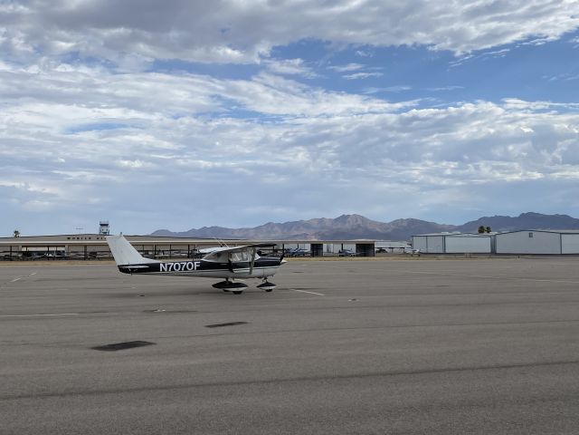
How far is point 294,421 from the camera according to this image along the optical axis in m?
6.73

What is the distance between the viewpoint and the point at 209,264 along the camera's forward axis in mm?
25531

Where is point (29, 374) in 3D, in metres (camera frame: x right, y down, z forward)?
(-4.36, 2.63, 9.20)

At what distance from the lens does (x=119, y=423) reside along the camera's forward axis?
6684 millimetres

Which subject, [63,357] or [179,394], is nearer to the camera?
[179,394]

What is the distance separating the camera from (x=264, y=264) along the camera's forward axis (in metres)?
26.3

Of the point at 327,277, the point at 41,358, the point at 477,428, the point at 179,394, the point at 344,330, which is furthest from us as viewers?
the point at 327,277

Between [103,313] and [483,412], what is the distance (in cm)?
1412

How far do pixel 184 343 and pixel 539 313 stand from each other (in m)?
11.7

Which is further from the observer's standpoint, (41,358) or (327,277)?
(327,277)

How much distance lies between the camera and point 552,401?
7609mm

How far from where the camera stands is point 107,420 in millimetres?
6781

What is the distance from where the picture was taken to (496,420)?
22.3ft

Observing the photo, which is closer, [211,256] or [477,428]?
[477,428]

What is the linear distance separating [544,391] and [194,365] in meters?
5.77

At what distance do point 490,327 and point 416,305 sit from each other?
17.6 feet

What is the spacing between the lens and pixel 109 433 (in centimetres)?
633

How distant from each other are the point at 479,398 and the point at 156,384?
4816mm

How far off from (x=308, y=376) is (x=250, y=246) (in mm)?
15720

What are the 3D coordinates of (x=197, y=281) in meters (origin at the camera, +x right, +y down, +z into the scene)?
(-5.63, 3.91, 33.69)

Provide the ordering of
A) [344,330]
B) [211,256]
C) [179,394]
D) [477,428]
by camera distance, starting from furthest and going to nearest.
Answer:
[211,256]
[344,330]
[179,394]
[477,428]

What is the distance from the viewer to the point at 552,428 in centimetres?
650

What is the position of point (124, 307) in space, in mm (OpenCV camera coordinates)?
(-5991, 3266, 19938)
